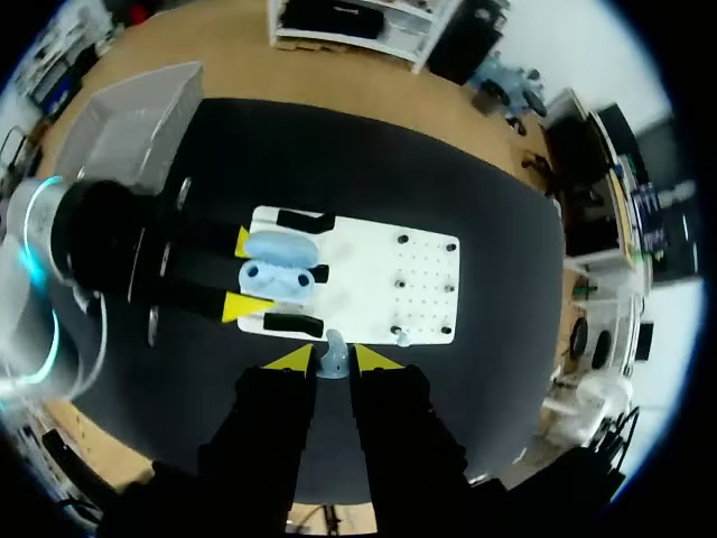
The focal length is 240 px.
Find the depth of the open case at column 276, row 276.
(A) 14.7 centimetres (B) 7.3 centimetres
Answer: (A) 14.7 centimetres
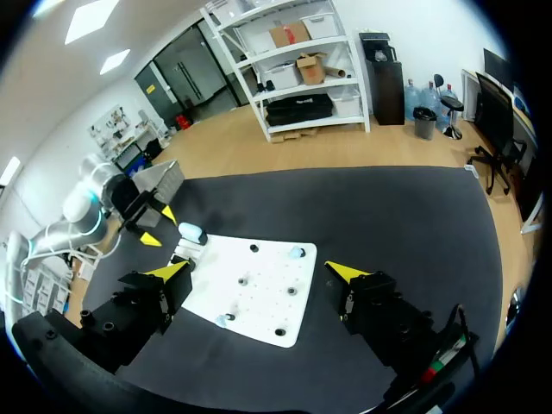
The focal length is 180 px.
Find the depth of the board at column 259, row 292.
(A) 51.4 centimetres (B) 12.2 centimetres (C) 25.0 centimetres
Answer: (C) 25.0 centimetres
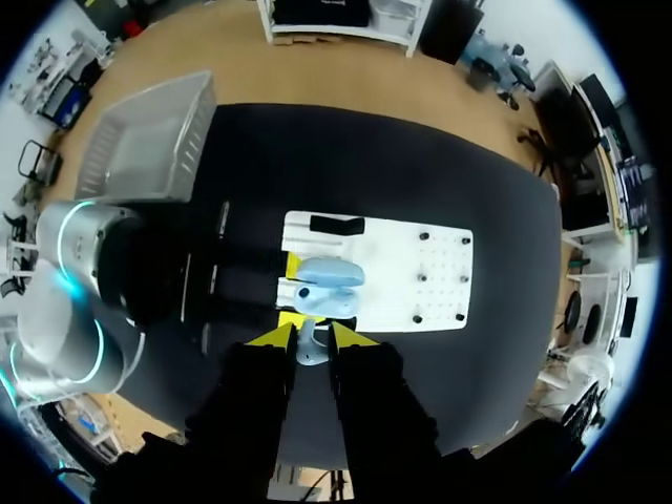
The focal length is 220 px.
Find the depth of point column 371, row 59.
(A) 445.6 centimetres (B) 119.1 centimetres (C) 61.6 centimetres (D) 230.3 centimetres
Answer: (B) 119.1 centimetres
